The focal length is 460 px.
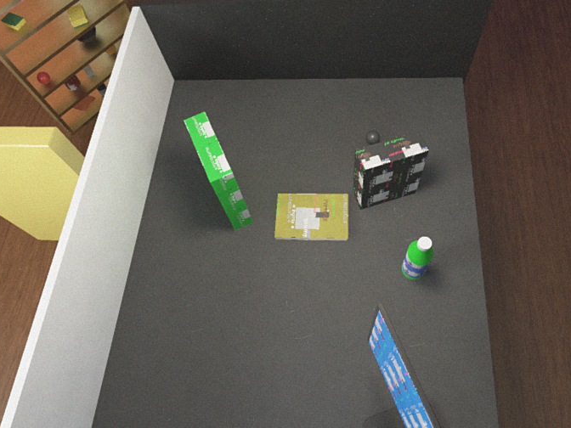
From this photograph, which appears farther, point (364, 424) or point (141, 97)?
point (141, 97)

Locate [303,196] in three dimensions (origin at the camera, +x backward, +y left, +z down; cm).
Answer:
(-131.7, -5.3, -5.0)

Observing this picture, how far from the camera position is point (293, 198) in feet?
4.325

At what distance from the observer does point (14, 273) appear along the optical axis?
2.145 metres

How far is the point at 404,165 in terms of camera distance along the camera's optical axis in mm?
1135

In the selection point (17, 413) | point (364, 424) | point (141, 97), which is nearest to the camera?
point (17, 413)

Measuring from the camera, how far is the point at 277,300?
1.211 metres

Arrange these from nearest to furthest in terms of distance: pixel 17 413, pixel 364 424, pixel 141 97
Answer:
pixel 17 413 < pixel 364 424 < pixel 141 97

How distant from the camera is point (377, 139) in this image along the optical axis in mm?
1357

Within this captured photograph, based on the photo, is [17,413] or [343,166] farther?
[343,166]

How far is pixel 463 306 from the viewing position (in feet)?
3.780

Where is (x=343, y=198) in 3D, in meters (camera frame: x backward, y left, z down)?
(-1.301, -0.166, -0.045)

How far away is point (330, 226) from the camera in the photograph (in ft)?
4.159

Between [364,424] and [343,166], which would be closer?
[364,424]

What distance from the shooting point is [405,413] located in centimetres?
86.3

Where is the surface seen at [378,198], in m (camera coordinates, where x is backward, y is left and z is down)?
(-1.262, -0.258, -0.044)

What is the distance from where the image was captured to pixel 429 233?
4.083 ft

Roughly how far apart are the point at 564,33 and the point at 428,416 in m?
2.484

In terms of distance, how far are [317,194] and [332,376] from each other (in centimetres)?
49.8

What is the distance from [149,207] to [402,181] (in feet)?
2.439

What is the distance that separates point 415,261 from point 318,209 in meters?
0.329

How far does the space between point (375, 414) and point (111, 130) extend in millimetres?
956

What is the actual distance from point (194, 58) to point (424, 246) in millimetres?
953
